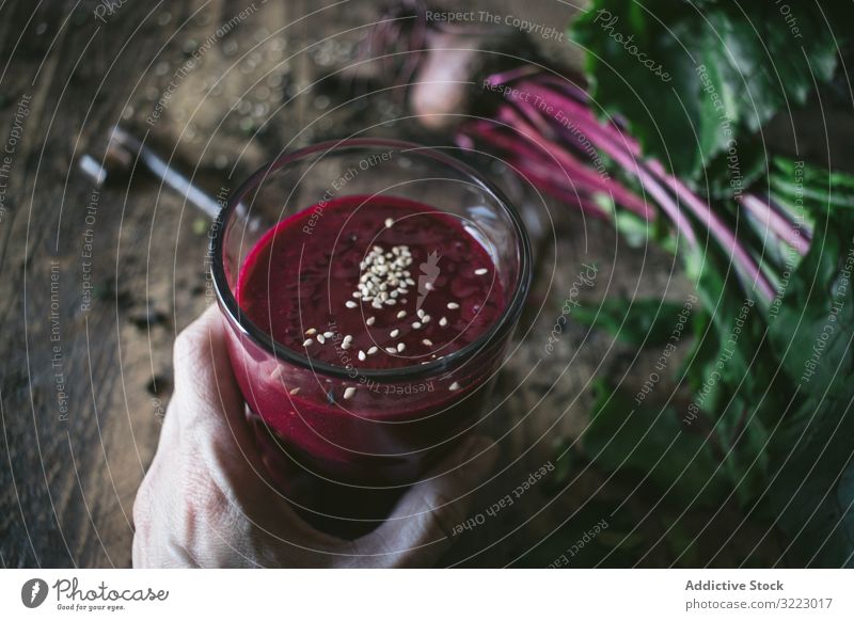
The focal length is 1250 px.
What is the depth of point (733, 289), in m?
0.430
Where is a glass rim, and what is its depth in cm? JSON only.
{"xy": [345, 371], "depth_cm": 31.0}
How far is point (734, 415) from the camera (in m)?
0.409
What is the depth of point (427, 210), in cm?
35.9
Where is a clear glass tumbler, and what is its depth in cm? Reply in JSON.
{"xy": [384, 401], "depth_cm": 32.2}
